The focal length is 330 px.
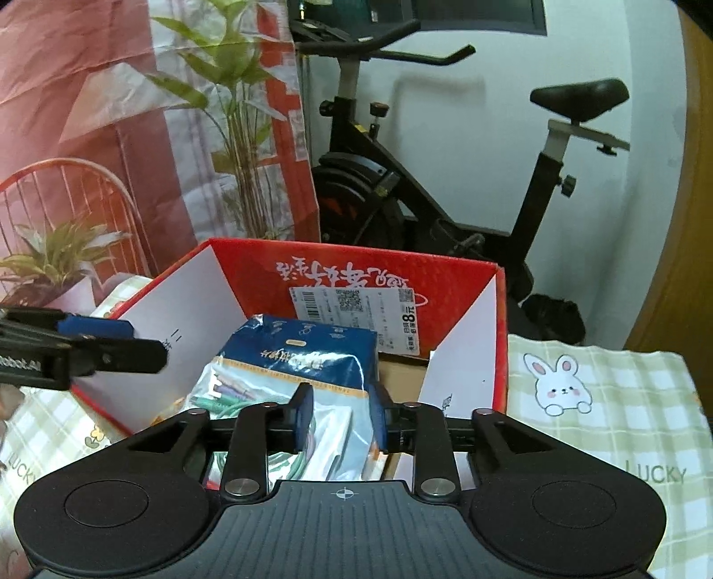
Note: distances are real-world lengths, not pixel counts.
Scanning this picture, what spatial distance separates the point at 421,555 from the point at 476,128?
1.14 metres

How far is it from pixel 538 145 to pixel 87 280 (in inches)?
48.40

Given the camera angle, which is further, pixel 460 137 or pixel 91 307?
pixel 460 137

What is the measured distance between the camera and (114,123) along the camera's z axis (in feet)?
1.46

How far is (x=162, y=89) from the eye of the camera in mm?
491

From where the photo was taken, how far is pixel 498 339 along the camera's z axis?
0.612ft

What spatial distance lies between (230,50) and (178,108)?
19.8 cm

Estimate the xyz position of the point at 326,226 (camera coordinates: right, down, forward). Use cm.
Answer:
(-4.9, -28.5, 110.4)

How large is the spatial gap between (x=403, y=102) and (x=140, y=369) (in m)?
1.18

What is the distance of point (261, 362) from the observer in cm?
28.7

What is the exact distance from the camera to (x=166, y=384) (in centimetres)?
28.8

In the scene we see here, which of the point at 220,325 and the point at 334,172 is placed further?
the point at 334,172

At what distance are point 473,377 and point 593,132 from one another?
70.6 cm

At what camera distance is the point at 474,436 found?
85 mm

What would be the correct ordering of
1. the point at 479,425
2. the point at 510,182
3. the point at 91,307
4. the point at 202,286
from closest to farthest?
1. the point at 479,425
2. the point at 202,286
3. the point at 91,307
4. the point at 510,182

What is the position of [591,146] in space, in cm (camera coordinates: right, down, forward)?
(74.7, -49.1, 68.9)

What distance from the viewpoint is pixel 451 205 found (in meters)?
1.09

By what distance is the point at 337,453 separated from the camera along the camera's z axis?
0.23 meters

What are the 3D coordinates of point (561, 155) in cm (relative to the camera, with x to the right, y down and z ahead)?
(49.7, -35.2, 56.7)

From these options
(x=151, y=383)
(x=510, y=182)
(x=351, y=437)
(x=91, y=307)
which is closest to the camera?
(x=351, y=437)

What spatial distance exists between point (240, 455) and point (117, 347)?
0.12 meters

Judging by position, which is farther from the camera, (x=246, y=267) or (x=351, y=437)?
(x=246, y=267)

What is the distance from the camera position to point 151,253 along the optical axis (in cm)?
62.2
